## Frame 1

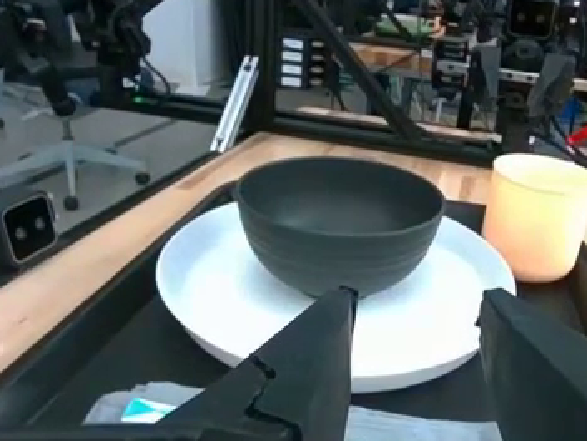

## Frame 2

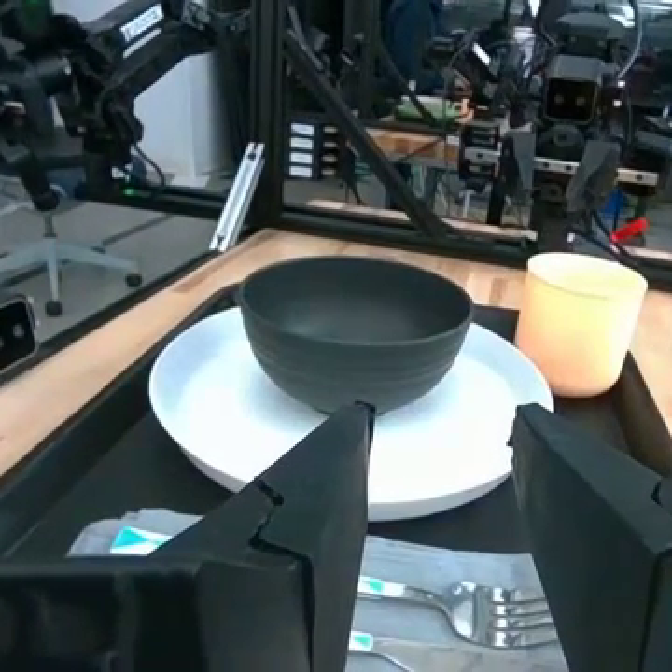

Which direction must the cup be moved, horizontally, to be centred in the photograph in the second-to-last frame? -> left
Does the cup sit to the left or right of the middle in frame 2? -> right
